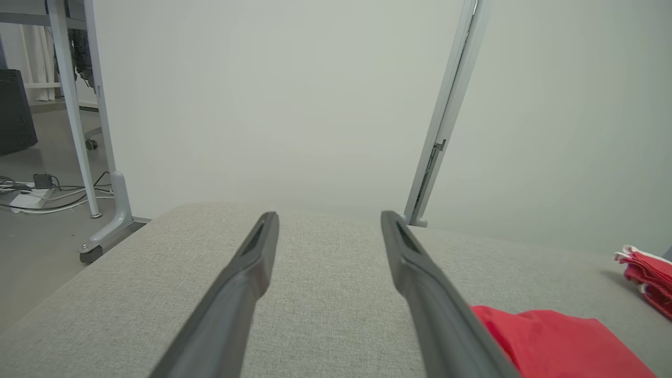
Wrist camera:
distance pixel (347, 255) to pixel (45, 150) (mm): 2177
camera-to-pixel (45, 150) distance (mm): 1521
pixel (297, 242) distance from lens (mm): 398
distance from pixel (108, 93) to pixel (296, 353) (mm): 890
